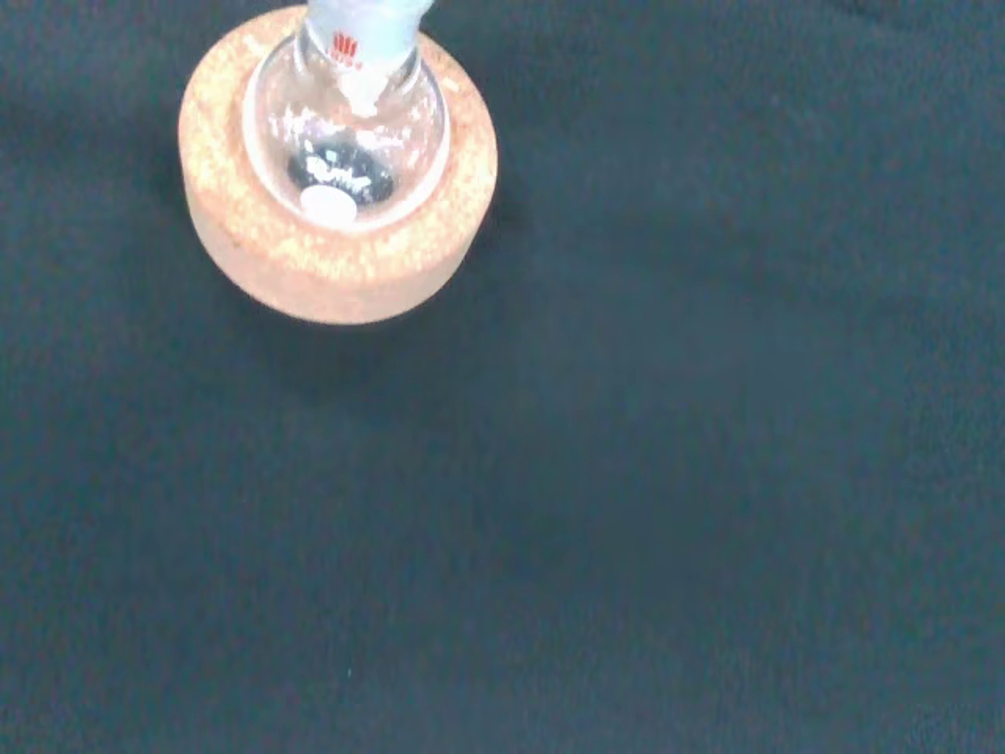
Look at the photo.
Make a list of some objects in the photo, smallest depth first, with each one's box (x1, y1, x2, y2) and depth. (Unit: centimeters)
- clear glass flask: [242, 0, 451, 232]; 21.9 cm
- round cork ring: [179, 6, 498, 324]; 22.9 cm

